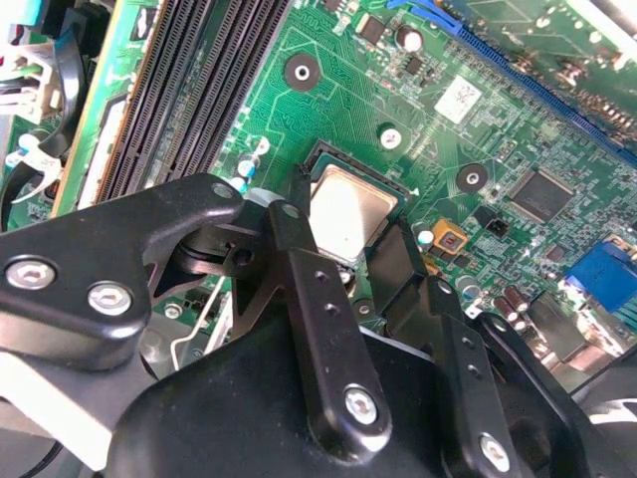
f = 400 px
Question: How far apart are the dark square socket seen at (358, 166) and the spot at pixel (163, 55) in real space, point to point?
Answer: 7.5 centimeters or so.

Question: How far does the camera sit from the dark square socket seen at (358, 166)?
Answer: The camera is 14.7 centimeters from the dark square socket seen at (358, 166).

Question: Range to the spot at pixel (568, 271)?
Answer: 17.4 centimeters, roughly.

Question: Depth estimate for the spot at pixel (547, 104), please.
Answer: The camera is 13.8 centimeters from the spot at pixel (547, 104).

Question: Distance from camera: which is greater, the spot at pixel (477, 348) or the spot at pixel (403, 244)?
Answer: The spot at pixel (403, 244) sits farther back.

